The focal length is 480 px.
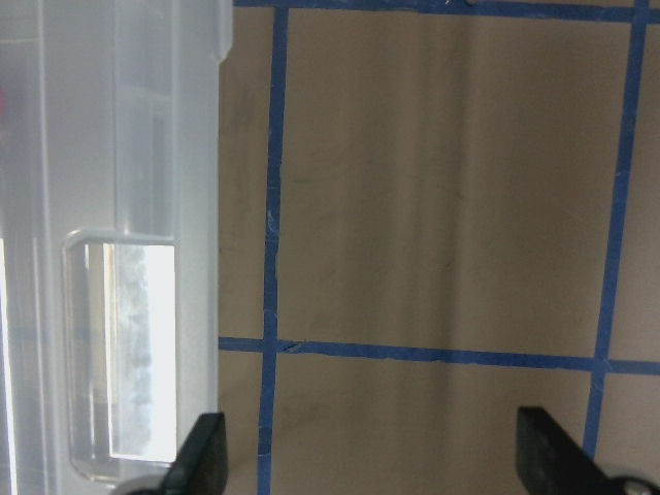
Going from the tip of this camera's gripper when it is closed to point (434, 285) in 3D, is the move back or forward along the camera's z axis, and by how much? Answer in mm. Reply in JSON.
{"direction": "forward", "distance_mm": 179}

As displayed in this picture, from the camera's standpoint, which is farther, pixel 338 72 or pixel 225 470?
pixel 338 72

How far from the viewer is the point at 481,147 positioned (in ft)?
1.072

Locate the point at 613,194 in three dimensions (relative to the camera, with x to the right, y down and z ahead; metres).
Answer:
(0.190, -0.034, 0.327)

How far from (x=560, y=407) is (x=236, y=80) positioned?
32.8 centimetres

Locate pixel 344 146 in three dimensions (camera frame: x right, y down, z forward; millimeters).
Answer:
(6, -67, 330)

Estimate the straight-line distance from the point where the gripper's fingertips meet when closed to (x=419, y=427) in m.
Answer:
0.212

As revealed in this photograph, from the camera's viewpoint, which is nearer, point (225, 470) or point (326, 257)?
point (225, 470)

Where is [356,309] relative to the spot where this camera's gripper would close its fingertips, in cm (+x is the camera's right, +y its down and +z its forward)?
(0.4, -1.3, 18.3)

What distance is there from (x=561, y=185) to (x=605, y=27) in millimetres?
107

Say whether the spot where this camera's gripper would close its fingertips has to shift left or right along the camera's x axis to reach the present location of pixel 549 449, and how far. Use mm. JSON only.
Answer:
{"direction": "right", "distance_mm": 44}

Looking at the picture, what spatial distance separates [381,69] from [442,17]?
0.053m

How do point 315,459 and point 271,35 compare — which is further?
point 315,459

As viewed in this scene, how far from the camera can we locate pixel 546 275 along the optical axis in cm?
33.5

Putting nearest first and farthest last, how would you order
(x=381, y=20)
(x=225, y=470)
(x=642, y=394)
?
(x=225, y=470)
(x=381, y=20)
(x=642, y=394)

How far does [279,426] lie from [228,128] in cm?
22.0

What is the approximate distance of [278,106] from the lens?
328 mm

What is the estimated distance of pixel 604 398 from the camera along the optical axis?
34.4 centimetres

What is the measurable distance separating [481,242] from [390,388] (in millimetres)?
124

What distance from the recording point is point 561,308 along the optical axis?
338 millimetres

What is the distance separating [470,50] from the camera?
31.9 centimetres

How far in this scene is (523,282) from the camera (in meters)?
0.336

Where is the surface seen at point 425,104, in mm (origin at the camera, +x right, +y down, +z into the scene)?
(61, -95, 324)

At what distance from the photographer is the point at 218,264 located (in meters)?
0.342

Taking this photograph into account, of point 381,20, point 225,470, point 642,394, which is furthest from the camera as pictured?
point 642,394

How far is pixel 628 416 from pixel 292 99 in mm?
331

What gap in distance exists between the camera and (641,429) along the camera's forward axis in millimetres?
346
